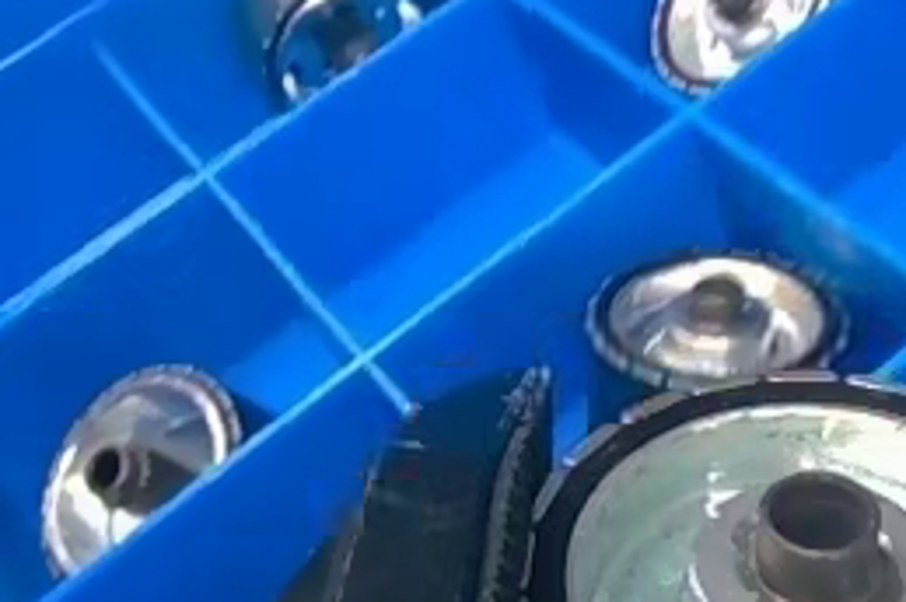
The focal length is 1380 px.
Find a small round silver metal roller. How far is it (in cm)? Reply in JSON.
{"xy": [159, 428], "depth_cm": 18.6}
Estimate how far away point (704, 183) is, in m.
0.194
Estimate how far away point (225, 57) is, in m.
0.244
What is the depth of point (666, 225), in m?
0.193
